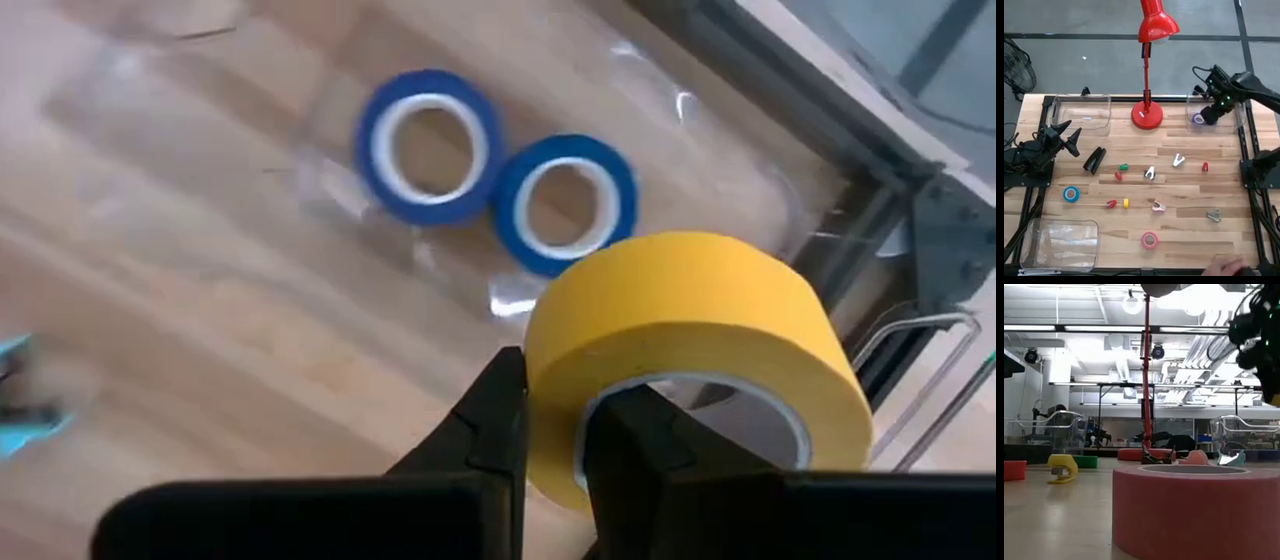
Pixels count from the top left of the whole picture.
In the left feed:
In the actual world, the point at <863, 353> is how far from the yellow tape roll at <702, 336>?
approx 24.8 centimetres
Is the yellow tape roll at <702, 336> more in the foreground than the point at <84, 405>? True or false?
true
is the camera less than 10 centimetres away from the point at <243, 110>
True or false?
false
What distance separates the point at <242, 367> from the camera?
Looks like 24.0 centimetres.
What depth does the camera see the point at <863, 353> at?
26.5 centimetres.
Let me know the depth of the point at <938, 256>.
Looks like 25.1 centimetres.
Judging from the image, how far is the point at <894, 43> from the point at <243, 110>?
~31.0 centimetres
The point at <894, 43> is how far from the camera?
It's 24.5 centimetres away.
